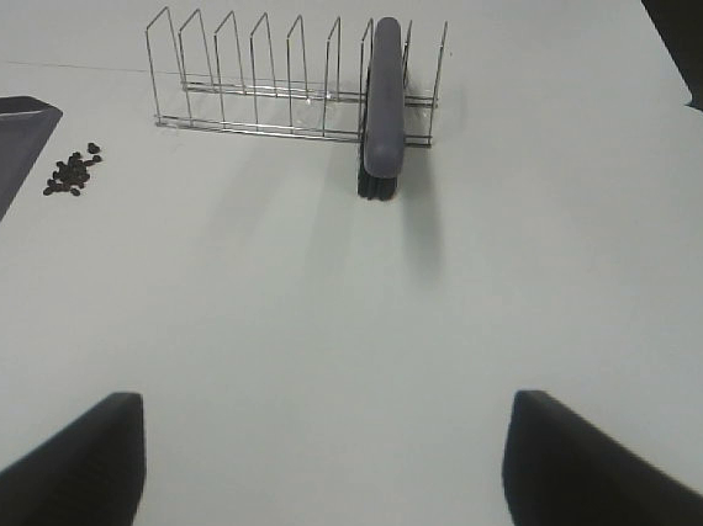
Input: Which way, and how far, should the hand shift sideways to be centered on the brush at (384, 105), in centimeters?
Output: Estimate: 5.0 centimeters to the right.
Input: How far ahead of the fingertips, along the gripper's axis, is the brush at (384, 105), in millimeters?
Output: Approx. 359 millimeters.
